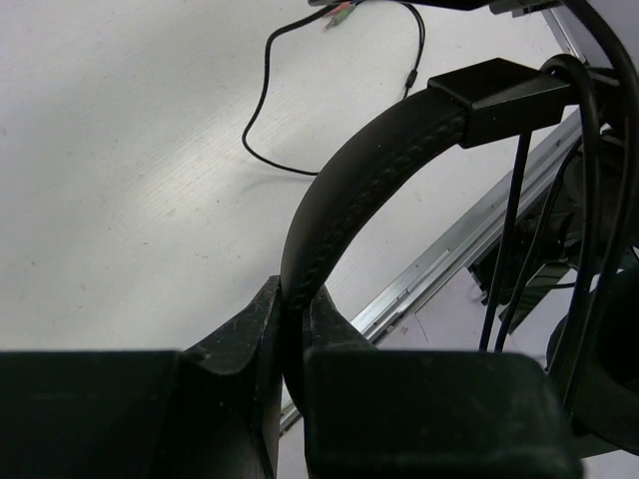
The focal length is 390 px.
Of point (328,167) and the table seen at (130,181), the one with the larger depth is the table seen at (130,181).
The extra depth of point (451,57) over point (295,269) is 372 millimetres.
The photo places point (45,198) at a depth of 349 millimetres.
